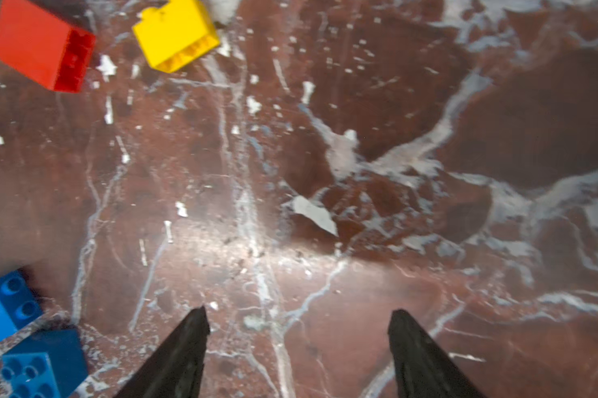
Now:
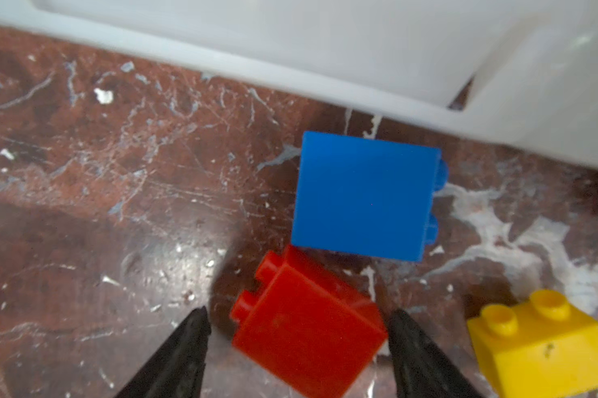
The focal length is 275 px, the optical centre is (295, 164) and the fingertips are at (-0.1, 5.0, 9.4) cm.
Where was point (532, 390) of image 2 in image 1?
[160, 49]
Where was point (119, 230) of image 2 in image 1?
out of view
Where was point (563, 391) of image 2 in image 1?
[178, 46]
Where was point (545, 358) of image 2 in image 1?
[161, 21]
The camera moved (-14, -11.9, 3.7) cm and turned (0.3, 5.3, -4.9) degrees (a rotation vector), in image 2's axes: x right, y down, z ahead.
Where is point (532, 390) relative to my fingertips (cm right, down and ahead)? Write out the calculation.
In image 1: (160, 49)
Lens distortion: small
Corrected for the turn = (160, 49) rotated by (-0.3, -5.3, 4.9) degrees = (138, 32)
Shift in x = 138 - 532 = -394 px
Pixels from centre = 138 - 295 = -157 px
Depth = (focal length * move right - pixels from centre * move ahead) / shift = (275 * (-14) - (-157) * 3.7) / (-394) = (-3850 - (-580.9)) / (-394) = -3269.1 / (-394) = 8.3 cm
Right of the camera ~ 7.2 cm
Down from the camera ~ 6.4 cm
From the fingertips = (right, down, depth) - fingertips = (7.2, 6.4, 8.3) - (-0.1, 5.0, 9.4) = (7.3, 1.4, -1.1) cm
Between the fingers? no
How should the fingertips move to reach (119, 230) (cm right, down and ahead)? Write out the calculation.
In image 1: out of view, so can't triangulate
Depth by eye ~ 10.0 cm
Right of the camera = (x - centre x) * depth / focal length = (119 - 295) * 10.0 / 275 = -6.4 cm
Down from the camera = (y - centre y) * depth / focal length = (230 - 164) * 10.0 / 275 = 2.4 cm
From the fingertips = (right, down, depth) - fingertips = (-6.4, 2.4, 10.0) - (-0.1, 5.0, 9.4) = (-6.3, -2.6, 0.6) cm
Between the fingers? no
